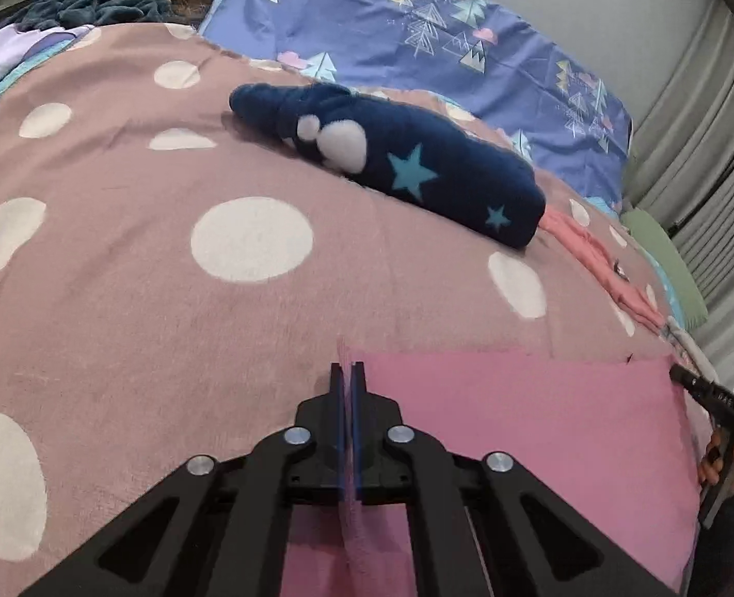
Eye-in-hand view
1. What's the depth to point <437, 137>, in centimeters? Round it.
28 centimeters or so.
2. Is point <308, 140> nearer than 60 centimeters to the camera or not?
Yes
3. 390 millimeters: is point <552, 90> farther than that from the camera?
Yes
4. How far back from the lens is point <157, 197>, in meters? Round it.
0.16 meters.
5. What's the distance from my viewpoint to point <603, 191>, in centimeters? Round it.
It's 87 centimeters away.
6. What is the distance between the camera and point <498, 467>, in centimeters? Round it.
Roughly 7 centimeters.
